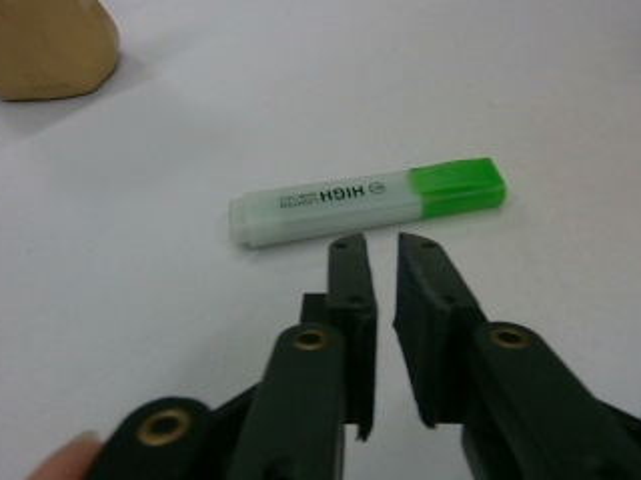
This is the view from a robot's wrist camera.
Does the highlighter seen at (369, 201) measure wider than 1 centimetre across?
Yes.

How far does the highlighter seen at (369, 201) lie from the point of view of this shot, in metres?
About 0.197 metres.

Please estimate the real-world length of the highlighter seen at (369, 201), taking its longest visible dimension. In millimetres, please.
About 127 millimetres.

